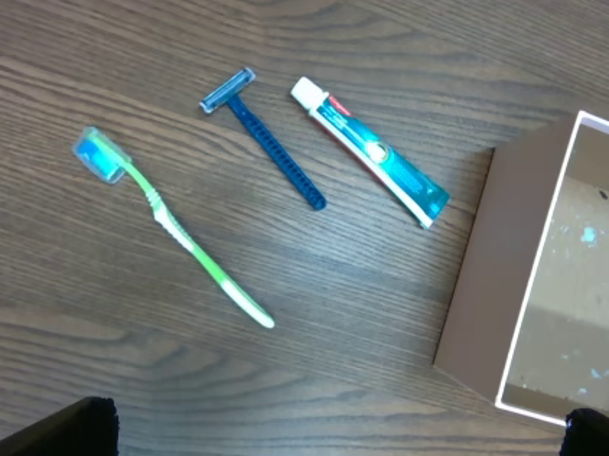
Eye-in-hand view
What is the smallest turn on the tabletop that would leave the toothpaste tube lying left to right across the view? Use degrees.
41
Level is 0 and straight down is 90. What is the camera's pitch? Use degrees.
84
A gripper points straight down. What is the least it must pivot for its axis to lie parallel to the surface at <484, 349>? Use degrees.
1
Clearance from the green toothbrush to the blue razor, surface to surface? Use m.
0.06
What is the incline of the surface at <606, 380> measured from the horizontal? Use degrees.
0
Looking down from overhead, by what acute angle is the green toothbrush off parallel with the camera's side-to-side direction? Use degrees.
46
